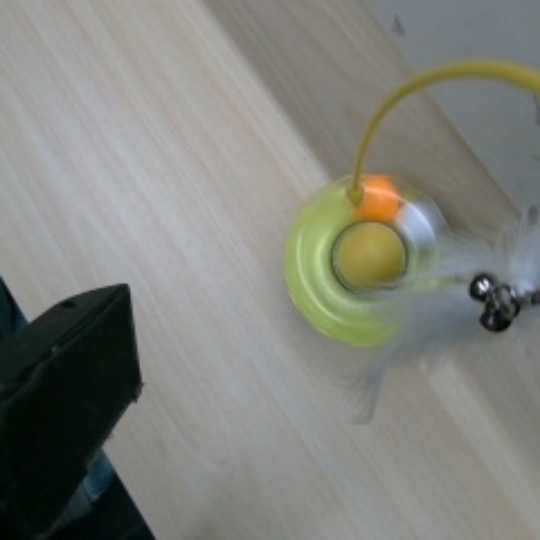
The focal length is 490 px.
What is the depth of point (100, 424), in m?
0.08
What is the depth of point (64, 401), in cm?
6.9
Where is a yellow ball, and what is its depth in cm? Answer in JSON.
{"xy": [370, 253], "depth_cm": 23.1}
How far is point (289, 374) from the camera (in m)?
0.29
